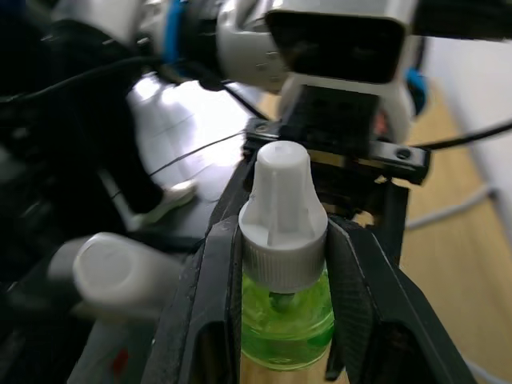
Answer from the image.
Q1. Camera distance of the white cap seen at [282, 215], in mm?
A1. 85 mm

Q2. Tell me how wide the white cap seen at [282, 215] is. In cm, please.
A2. 2.6 cm

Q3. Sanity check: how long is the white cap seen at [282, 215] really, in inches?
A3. 1.8 in

